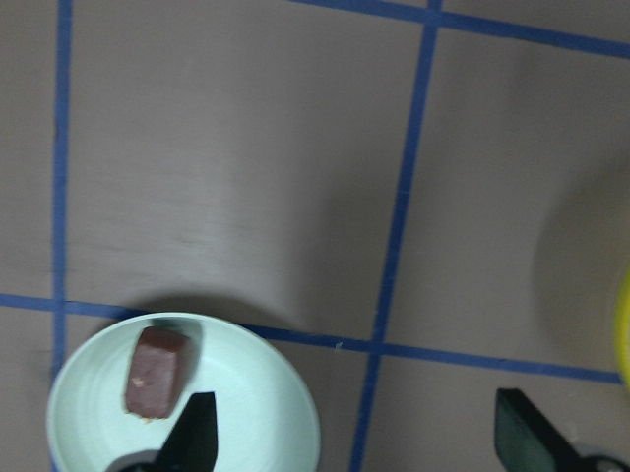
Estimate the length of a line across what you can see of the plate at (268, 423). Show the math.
Real size ≈ 18.5 cm
Edges: (51, 392), (308, 392)
Size in the image = 308 − 51 = 257 px
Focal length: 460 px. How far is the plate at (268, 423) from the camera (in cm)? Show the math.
Distance = focal length × real size ÷ size in the image = 460 × 18.5 ÷ 257 = 33.1 cm
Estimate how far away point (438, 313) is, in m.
0.345
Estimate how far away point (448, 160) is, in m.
0.321
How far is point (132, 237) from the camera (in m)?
0.330
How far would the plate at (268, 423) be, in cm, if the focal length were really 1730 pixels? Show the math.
Distance = focal length × real size ÷ size in the image = 1730 × 18.5 ÷ 257 = 124.5 cm
